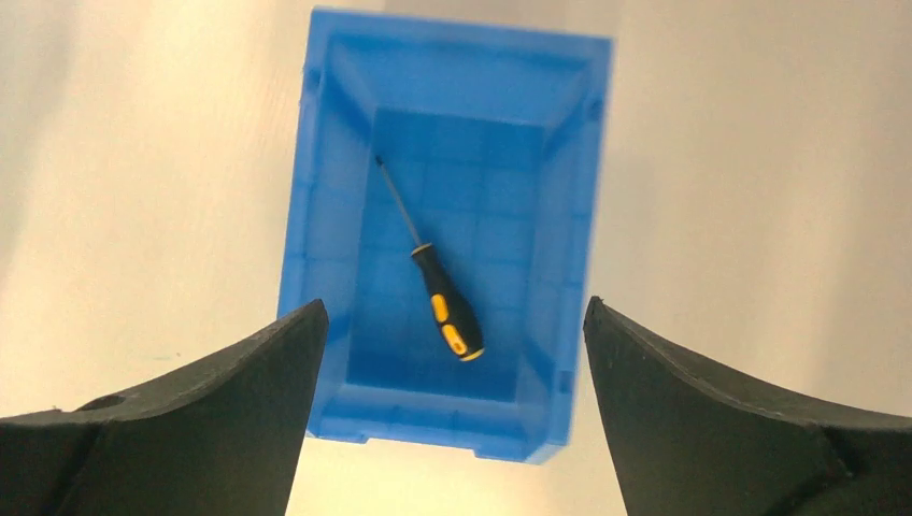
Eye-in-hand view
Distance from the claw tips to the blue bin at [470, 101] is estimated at twenty centimetres.
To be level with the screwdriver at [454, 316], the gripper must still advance eight centimetres.
